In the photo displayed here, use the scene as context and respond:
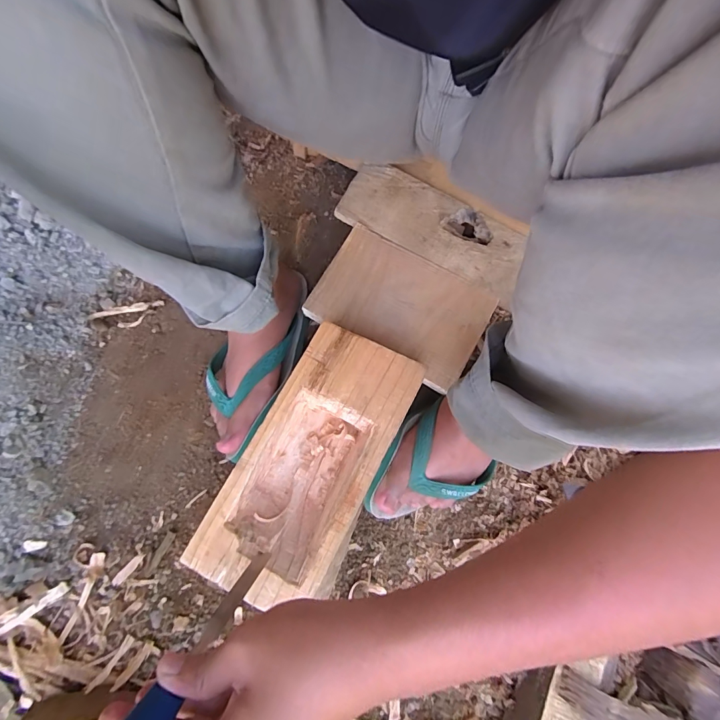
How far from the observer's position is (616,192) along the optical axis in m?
0.11

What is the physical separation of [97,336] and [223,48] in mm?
392

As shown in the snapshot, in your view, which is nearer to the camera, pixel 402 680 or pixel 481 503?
pixel 402 680

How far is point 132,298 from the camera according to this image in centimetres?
50.5

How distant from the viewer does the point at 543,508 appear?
43.5 centimetres

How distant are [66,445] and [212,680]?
0.34m

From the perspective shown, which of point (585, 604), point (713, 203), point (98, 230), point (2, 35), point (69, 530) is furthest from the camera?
point (69, 530)

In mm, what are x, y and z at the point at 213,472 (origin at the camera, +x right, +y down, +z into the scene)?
(-169, 130, 457)

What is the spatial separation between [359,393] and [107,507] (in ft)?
1.01

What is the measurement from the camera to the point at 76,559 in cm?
40.9

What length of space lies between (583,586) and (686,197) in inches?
6.51

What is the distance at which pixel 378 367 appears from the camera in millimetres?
394

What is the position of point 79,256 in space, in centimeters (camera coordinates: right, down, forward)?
(-36.0, -13.3, 50.7)

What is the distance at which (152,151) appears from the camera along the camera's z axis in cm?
21.1

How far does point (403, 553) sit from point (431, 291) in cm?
29.9

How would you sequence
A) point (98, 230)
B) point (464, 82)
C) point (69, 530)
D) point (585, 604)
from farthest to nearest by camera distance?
point (69, 530)
point (464, 82)
point (98, 230)
point (585, 604)

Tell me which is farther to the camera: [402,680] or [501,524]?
[501,524]

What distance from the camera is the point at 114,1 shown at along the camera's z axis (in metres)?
0.15

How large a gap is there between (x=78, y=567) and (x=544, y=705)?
47.2 centimetres

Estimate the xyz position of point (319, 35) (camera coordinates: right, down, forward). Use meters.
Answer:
(-0.024, -0.193, 0.235)

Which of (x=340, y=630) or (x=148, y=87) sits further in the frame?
(x=340, y=630)

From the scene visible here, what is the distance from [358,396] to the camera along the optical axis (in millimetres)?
386

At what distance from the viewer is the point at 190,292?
31.2 centimetres
